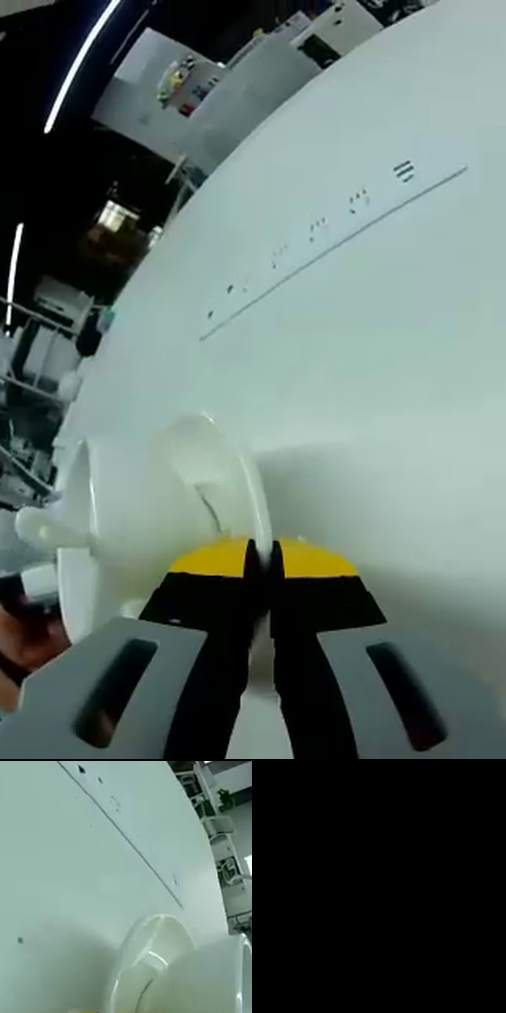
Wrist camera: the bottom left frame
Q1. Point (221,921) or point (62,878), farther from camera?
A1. Point (221,921).

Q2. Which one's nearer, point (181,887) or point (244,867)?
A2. Point (181,887).

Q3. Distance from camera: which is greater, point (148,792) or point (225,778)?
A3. Point (225,778).

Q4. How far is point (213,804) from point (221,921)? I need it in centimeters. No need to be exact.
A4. ~345 centimetres.

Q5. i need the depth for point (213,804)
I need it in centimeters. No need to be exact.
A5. ~371 centimetres.

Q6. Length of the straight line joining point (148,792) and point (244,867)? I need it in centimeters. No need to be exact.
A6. ~545 centimetres.

